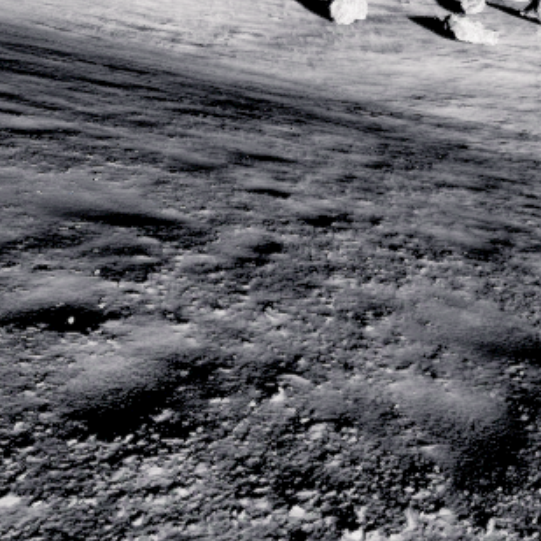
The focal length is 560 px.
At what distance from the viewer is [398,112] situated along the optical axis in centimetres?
1896

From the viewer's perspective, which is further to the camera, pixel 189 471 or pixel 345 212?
pixel 345 212

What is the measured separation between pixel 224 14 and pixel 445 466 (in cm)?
3082

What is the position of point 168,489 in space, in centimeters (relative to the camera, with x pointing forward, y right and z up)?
(292, -45, -102)

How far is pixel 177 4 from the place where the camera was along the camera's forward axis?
30.0 meters

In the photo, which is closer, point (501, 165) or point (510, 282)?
point (510, 282)

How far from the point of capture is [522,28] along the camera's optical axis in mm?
37304

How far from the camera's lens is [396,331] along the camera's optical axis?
474 cm

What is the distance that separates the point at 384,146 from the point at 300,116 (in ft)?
8.46

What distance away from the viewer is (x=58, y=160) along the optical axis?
7.12 metres

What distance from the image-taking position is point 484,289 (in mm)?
5967

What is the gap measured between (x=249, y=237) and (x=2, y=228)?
7.26 ft

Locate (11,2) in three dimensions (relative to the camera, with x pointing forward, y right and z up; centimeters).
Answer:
(2429, -1058, 1130)

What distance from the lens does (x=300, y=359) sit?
13.5 ft

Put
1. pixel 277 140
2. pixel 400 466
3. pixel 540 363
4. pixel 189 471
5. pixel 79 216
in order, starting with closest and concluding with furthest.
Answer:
pixel 189 471 < pixel 400 466 < pixel 540 363 < pixel 79 216 < pixel 277 140

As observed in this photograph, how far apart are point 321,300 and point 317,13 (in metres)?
32.8

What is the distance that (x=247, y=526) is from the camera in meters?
2.79

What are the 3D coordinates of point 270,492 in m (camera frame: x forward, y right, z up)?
(2.99, 0.03, -1.10)

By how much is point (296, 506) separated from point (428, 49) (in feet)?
105

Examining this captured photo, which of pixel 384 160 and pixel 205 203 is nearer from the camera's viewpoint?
pixel 205 203

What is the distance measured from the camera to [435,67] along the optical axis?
27.6 m

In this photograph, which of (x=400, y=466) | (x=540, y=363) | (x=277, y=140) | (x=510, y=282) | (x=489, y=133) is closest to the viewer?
(x=400, y=466)

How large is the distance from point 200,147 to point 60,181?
3.10 metres
